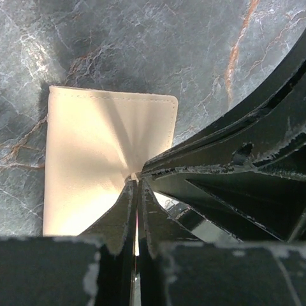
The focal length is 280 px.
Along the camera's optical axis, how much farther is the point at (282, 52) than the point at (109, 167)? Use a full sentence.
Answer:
The depth of the point at (282, 52) minus the depth of the point at (109, 167) comes out to 2.8 inches.
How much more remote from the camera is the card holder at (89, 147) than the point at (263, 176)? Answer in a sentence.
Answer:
Measured from the camera, the card holder at (89, 147) sits behind the point at (263, 176) by 1.5 inches.
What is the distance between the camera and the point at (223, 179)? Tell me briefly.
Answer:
The depth of the point at (223, 179) is 4.7 inches.
